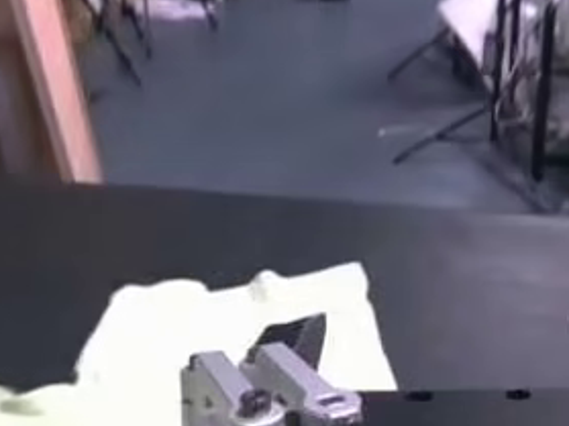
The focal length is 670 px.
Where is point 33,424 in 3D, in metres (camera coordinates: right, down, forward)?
(-0.116, 0.100, 0.354)

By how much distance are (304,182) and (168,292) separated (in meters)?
1.957

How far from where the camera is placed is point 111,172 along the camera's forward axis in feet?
8.454

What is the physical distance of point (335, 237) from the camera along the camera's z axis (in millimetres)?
495

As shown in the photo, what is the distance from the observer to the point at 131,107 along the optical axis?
314.5cm

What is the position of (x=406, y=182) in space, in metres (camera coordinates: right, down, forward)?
(0.426, -0.106, 2.312)

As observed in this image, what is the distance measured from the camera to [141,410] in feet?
1.186

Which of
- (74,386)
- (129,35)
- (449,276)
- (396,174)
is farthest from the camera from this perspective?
(129,35)

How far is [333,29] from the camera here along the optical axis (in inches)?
165.83

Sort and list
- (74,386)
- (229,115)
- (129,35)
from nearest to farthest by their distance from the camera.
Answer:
(74,386) < (229,115) < (129,35)

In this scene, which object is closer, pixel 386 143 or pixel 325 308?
pixel 325 308

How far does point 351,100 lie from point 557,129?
967 millimetres

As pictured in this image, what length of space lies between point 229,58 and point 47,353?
3.457m

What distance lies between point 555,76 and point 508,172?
1138mm

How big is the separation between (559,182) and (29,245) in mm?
1998

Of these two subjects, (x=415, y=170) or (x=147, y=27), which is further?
(x=147, y=27)

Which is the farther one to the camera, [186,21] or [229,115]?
[186,21]

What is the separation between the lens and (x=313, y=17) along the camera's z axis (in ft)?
14.757

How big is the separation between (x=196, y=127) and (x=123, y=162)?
38.3 centimetres

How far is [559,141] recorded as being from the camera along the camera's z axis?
8.015 feet

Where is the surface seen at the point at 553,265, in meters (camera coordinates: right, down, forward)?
(0.182, 0.037, 0.437)

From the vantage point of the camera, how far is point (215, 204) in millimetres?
555

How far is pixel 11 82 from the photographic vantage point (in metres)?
1.266
